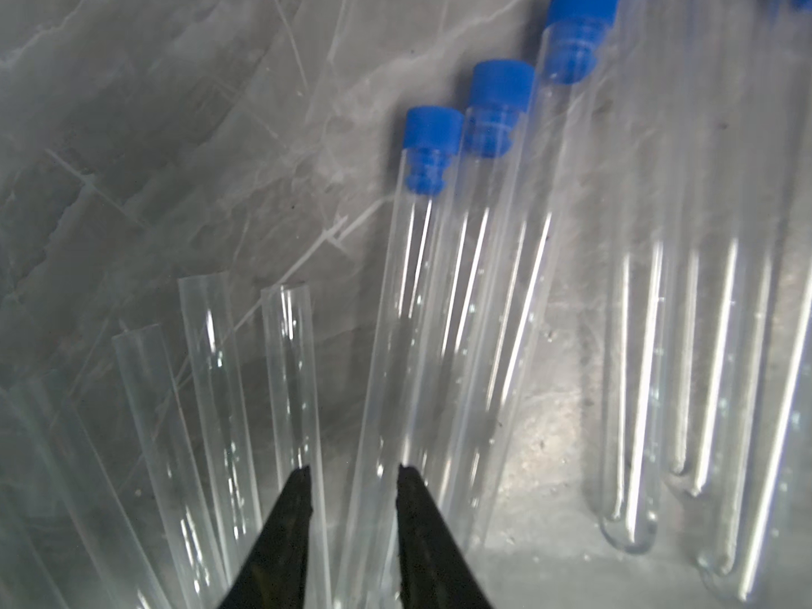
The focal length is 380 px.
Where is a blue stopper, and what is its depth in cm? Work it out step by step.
Location: (582, 10)
Edges: (547, 18), (608, 31)
Apparent span = sqrt((608 - 547)**2 + (31 - 18)**2) = 62 px
Actual span ~ 1.5 cm
Distance from the camera = focal length * actual span / apparent span = 380 * 1.5 / 62 = 9.2 cm
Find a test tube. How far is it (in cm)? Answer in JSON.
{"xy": [793, 250], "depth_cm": 9.4}
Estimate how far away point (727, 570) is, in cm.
10.5
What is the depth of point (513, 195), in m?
0.11
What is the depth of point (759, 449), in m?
0.10
